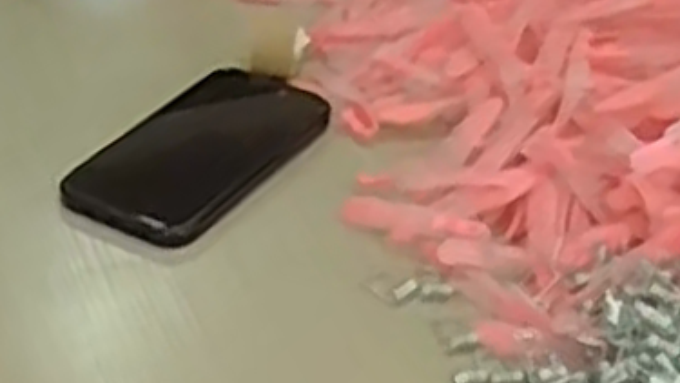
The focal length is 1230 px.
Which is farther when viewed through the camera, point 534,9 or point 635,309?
point 534,9

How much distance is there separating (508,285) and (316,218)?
9.9 cm

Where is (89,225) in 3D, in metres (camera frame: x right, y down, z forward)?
(-0.116, 0.016, 0.569)

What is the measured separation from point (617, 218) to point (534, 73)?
0.394 feet

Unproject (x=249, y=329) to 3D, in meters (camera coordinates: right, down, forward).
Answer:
(-0.039, 0.059, 0.526)

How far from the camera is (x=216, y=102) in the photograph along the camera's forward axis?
65.8 cm

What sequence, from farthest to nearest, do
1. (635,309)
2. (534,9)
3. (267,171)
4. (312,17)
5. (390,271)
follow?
(312,17) > (534,9) > (267,171) > (390,271) > (635,309)

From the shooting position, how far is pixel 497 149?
616 millimetres

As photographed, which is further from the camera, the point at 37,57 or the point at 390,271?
the point at 37,57

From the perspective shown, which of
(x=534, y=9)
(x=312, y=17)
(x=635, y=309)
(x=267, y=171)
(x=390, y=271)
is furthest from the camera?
(x=312, y=17)

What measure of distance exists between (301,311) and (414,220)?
7.9cm

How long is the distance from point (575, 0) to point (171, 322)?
0.310m

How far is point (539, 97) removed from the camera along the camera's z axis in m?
0.638

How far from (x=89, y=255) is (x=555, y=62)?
265 mm

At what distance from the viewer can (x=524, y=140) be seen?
0.616 meters

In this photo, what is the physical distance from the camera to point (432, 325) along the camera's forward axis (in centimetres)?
53.6

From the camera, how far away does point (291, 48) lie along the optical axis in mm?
707

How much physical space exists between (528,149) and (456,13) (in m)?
0.141

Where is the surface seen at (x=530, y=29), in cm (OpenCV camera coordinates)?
(10.5, -8.9, 68.3)

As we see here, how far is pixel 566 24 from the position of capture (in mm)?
674

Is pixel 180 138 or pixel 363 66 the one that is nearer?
pixel 180 138

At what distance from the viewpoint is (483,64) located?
68.3 cm

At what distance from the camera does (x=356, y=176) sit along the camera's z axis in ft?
2.026
